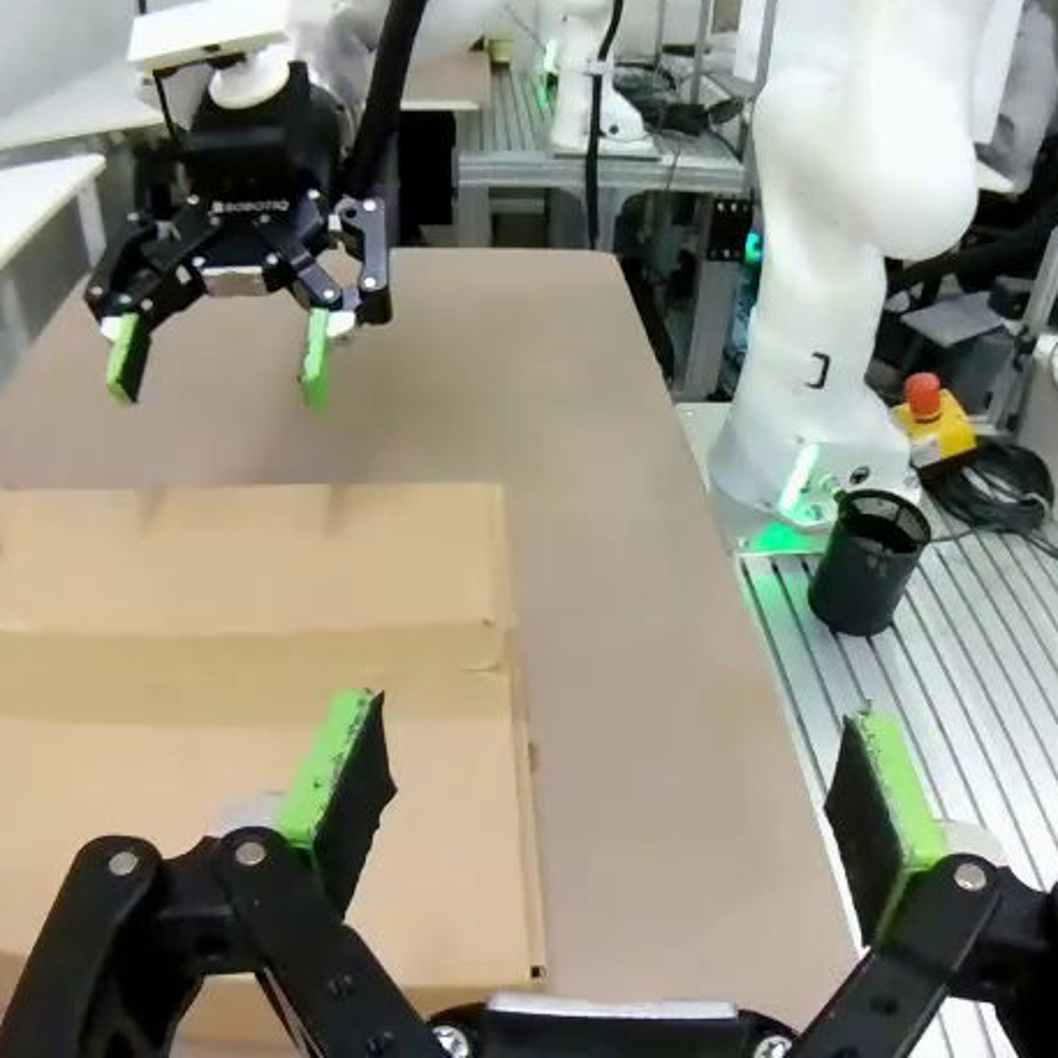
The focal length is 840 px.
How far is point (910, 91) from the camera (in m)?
0.515
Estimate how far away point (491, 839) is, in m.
0.277
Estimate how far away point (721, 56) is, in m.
2.173
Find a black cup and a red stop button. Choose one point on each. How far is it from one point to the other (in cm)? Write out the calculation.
Black cup: pixel (873, 559), depth ≈ 64.3 cm
Red stop button: pixel (927, 394), depth ≈ 79.8 cm
Gap across the image ≈ 20.2 cm
Depth gap = 79.8 - 64.3 = 15.5 cm
Distance = √(gap across the image² + depth gap²) = √(20.2² + 15.5²) = 25.5 cm
